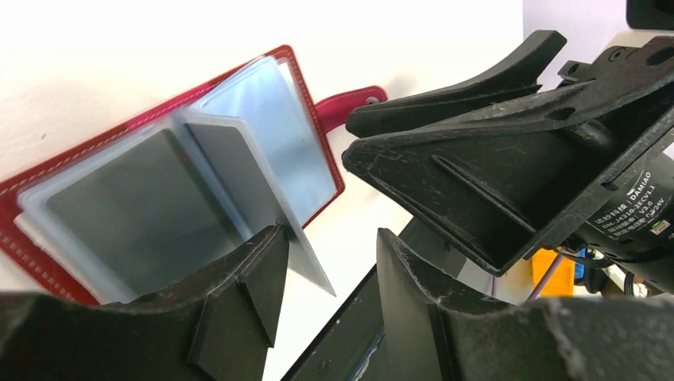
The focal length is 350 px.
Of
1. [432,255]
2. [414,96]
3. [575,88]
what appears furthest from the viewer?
[432,255]

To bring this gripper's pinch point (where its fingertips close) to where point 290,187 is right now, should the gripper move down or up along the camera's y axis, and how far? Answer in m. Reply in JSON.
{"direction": "up", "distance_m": 0.020}

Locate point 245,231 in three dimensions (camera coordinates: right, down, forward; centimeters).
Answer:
(-5.1, 2.0, 18.5)

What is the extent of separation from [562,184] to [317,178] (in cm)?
13.4

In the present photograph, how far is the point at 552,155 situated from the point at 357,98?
0.136 metres

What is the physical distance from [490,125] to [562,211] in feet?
0.140

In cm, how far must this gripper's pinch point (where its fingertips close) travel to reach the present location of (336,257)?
11.6

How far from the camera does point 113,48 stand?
137 millimetres

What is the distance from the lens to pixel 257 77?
18.3 centimetres

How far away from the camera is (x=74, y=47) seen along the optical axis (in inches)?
5.03

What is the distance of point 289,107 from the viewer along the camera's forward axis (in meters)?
0.195

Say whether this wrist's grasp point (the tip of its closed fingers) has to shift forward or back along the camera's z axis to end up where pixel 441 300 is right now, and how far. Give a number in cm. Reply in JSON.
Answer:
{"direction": "back", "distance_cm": 7.9}

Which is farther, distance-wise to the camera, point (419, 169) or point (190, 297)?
point (419, 169)

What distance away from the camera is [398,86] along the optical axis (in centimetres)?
29.5

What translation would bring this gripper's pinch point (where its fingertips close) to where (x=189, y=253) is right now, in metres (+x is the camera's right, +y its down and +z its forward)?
(-0.067, 0.012, 0.013)

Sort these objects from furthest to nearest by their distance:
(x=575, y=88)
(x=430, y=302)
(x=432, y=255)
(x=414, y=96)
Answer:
(x=432, y=255), (x=414, y=96), (x=575, y=88), (x=430, y=302)

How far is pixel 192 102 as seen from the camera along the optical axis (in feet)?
0.517

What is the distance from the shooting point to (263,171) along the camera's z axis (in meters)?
0.124

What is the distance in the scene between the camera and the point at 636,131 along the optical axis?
0.118 metres

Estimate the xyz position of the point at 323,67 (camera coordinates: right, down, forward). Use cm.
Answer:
(-1.2, -8.4, 22.6)

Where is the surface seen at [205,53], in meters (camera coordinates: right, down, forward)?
(-0.066, -0.068, 0.165)

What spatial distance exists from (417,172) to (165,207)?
11.1cm

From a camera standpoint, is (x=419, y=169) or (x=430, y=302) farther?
(x=419, y=169)

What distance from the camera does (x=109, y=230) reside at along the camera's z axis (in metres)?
0.137

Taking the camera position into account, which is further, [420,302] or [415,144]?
[415,144]

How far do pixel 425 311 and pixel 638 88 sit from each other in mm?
109

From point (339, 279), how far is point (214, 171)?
0.141 m
